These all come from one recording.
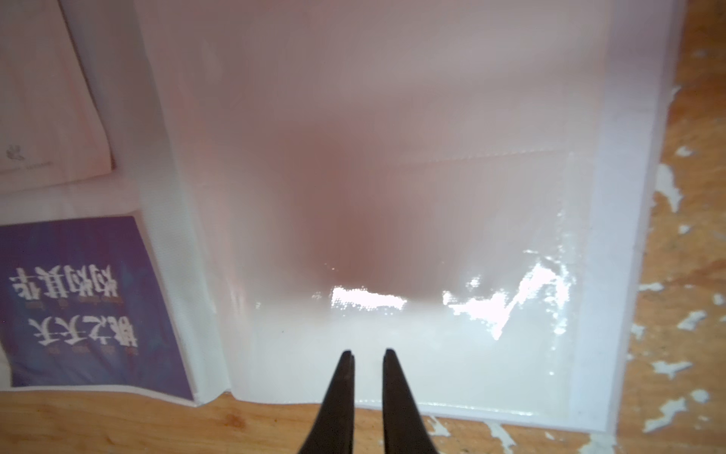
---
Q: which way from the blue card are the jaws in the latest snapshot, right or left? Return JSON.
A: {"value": "right"}
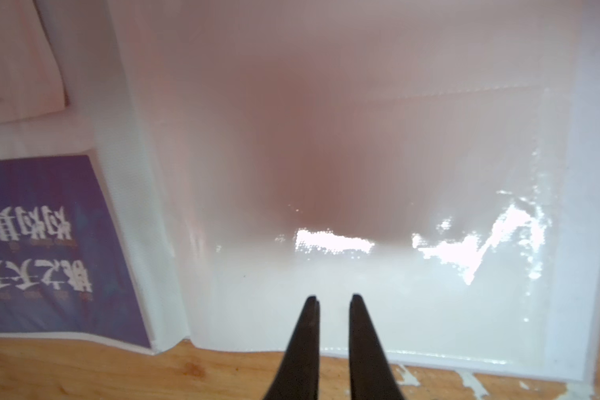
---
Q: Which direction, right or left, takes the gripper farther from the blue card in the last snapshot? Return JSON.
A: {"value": "right"}
